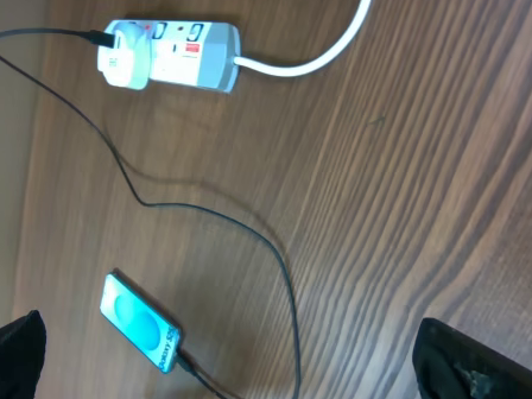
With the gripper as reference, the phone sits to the left.
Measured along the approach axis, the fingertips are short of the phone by 323mm.
